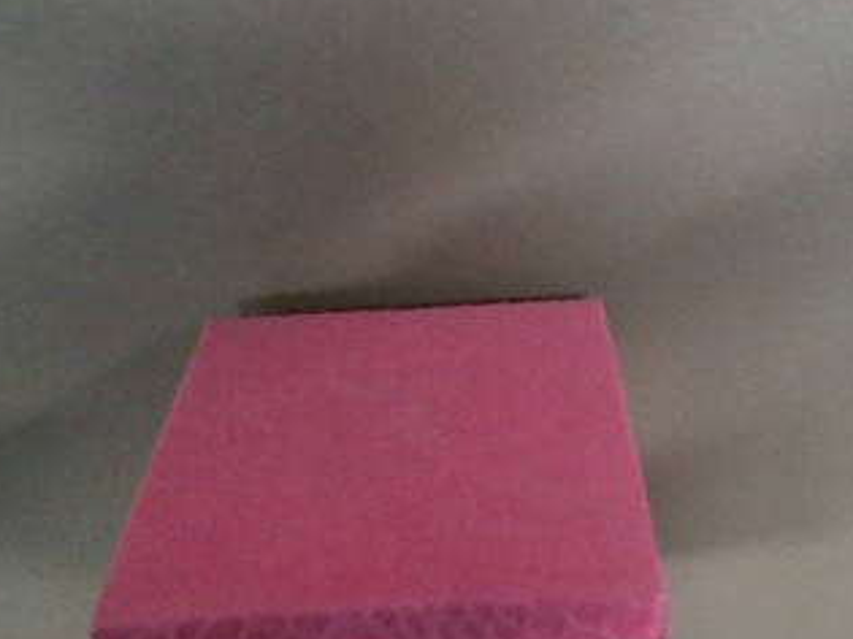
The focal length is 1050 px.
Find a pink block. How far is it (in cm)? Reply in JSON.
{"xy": [377, 632], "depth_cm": 10.8}
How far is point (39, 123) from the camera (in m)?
0.148
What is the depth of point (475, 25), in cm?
14.2
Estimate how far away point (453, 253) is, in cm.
15.9
